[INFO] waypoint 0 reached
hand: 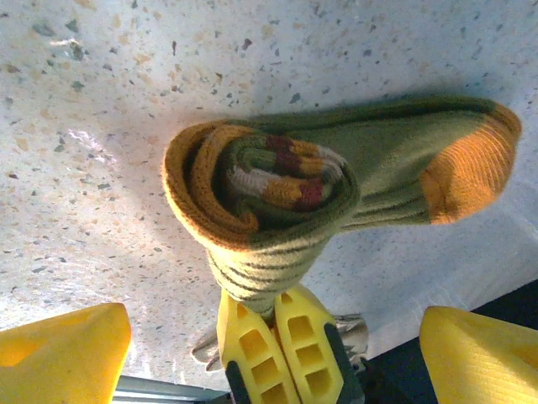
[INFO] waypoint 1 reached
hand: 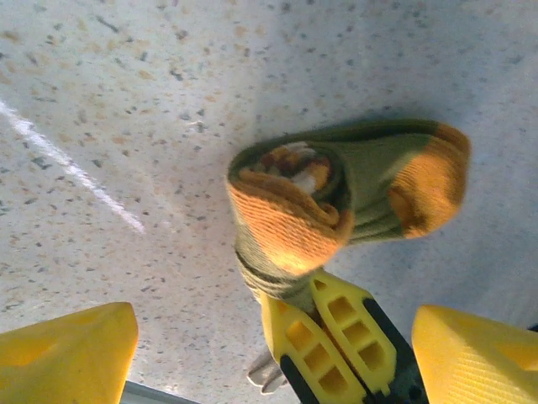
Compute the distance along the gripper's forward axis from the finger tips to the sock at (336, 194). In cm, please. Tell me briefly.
5.1 cm more.

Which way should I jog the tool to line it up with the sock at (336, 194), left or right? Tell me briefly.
Confirmed: right.

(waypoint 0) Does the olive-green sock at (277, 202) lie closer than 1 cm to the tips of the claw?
no

